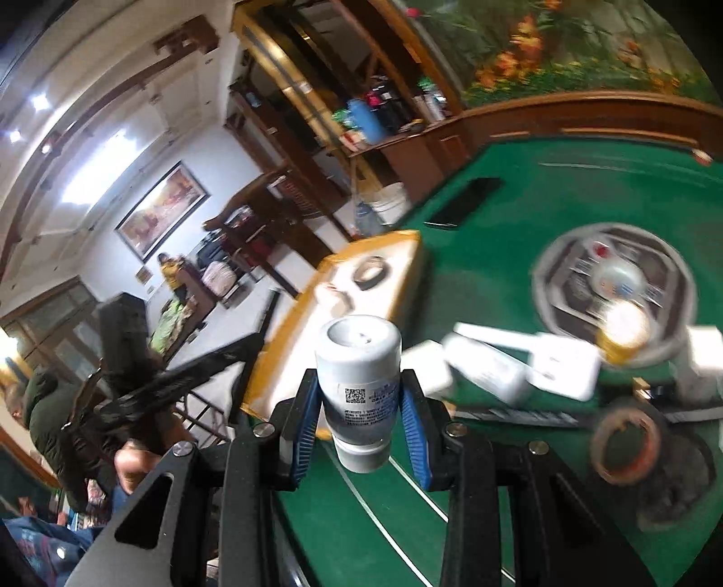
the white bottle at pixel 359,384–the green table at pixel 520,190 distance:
0.45m
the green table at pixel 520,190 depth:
0.38m
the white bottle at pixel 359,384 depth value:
0.10m
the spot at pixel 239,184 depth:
4.36m
